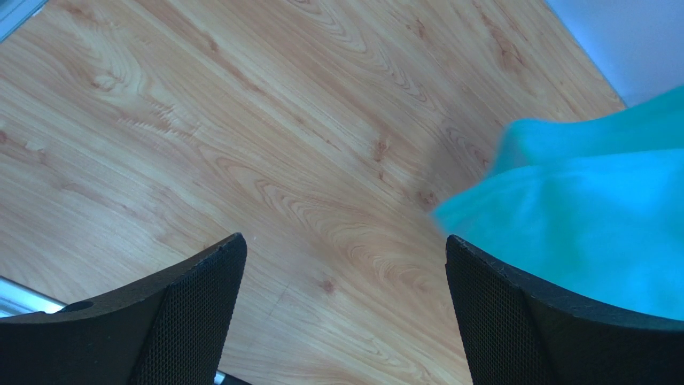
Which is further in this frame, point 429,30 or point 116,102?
point 429,30

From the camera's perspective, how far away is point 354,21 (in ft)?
1.361

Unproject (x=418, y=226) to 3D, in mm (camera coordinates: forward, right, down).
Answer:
(434, 89, 39)

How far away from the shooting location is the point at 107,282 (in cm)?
28.8

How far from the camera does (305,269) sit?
0.366 meters

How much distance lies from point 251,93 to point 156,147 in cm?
10.6

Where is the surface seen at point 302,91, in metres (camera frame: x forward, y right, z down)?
(0.378, -0.049, -0.114)

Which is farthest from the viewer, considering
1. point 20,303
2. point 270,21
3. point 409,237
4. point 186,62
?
point 409,237

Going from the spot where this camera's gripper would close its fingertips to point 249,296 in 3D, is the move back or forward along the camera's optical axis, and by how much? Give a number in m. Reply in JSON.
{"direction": "forward", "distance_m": 0.190}

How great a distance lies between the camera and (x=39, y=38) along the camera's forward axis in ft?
0.919

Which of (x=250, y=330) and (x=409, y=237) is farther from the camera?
(x=409, y=237)

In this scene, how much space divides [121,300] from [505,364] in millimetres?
96

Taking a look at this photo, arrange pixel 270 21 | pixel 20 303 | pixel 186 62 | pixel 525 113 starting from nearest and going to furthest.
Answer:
pixel 20 303, pixel 186 62, pixel 270 21, pixel 525 113

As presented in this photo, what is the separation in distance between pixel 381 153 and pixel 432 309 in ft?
0.674

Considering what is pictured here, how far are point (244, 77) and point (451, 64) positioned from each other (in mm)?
287

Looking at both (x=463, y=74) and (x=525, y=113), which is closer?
(x=463, y=74)

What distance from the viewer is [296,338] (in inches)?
14.01

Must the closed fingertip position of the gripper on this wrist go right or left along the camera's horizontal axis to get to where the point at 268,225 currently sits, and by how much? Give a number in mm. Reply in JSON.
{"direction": "left", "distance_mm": 78}

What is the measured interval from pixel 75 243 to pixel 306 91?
0.839ft

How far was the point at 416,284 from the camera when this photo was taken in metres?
0.426

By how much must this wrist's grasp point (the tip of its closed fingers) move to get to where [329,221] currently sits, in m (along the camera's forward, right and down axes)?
(0.232, -0.018, 0.009)

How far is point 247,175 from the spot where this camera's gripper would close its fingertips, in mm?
223

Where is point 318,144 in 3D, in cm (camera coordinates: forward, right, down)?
(38.2, -3.1, -5.6)

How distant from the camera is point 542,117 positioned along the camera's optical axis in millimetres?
560

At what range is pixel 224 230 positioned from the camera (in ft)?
1.091

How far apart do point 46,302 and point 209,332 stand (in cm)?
25.6

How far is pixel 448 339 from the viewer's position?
1.452 feet
